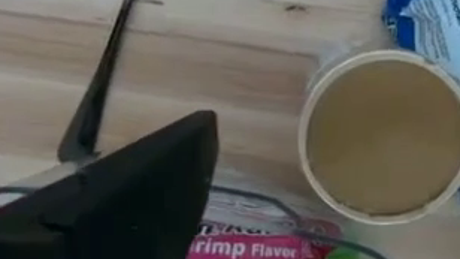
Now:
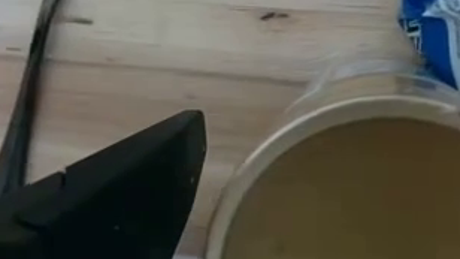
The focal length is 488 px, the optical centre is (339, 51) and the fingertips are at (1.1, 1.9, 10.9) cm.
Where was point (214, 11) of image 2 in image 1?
[251, 1]
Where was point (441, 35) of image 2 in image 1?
[410, 28]
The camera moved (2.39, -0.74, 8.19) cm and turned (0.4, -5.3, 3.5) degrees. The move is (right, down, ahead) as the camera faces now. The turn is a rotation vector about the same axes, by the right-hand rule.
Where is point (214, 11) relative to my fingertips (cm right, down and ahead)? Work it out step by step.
Same point in image 1: (251, 1)
Lens distortion: small
With the camera's turn undone = (251, 1) rotated by (-0.4, 5.3, -3.5) degrees = (294, 9)
Parallax in x = 294 - 214 = 80 px
Pixels from centre = 294 - 339 = -45 px
Depth = (focal length * move right - pixels from centre * move ahead) / parallax = (488 * 2.39 - (-45) * 8.19) / 80 = (1166.32 - (-368.55)) / 80 = 1534.87 / 80 = 19.2 cm
Right of the camera = (x - centre x) * depth / focal length = (214 - 339) * 19.2 / 488 = -4.9 cm
Down from the camera = (y - centre y) * depth / focal length = (11 - 51) * 19.2 / 488 = -1.6 cm
From the fingertips = (right, down, depth) - fingertips = (-4.9, -1.6, 19.2) - (1.1, 1.9, 10.9) = (-6.0, -3.5, 8.3) cm
Would the fingertips close on that exact spot? no
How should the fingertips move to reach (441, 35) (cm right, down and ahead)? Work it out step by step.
Same point in image 1: (410, 28)
Lens distortion: small, but the point shifts too little to triangulate reliably
Depth ~ 15.3 cm
Right of the camera = (x - centre x) * depth / focal length = (441 - 339) * 15.3 / 488 = 3.2 cm
Down from the camera = (y - centre y) * depth / focal length = (35 - 51) * 15.3 / 488 = -0.5 cm
From the fingertips = (right, down, depth) - fingertips = (3.2, -0.5, 15.3) - (1.1, 1.9, 10.9) = (2.1, -2.4, 4.4) cm
Would the fingertips close on that exact spot? no
